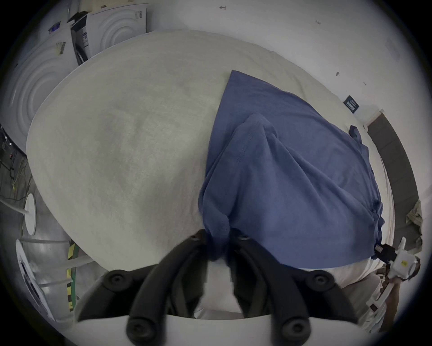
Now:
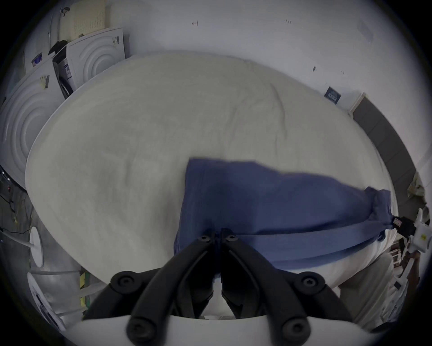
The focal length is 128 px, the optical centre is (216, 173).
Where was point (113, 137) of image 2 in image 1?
[125, 96]
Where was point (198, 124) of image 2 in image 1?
[222, 95]
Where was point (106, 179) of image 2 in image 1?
[110, 137]
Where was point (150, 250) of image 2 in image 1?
[149, 225]
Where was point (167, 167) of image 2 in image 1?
[184, 130]
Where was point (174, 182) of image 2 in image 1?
[189, 148]
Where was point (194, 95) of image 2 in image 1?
[219, 69]
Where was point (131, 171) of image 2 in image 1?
[141, 131]
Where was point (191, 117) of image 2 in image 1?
[215, 87]
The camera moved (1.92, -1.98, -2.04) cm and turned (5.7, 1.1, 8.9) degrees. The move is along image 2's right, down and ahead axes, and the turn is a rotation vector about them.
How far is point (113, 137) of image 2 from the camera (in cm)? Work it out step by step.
In image 1: (125, 96)
Lens distortion: too large to triangulate
Depth by eye ≈ 17.1 cm
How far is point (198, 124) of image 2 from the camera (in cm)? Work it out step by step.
In image 1: (222, 95)
Lens distortion: too large to triangulate
Depth by eye ≈ 21.1 cm
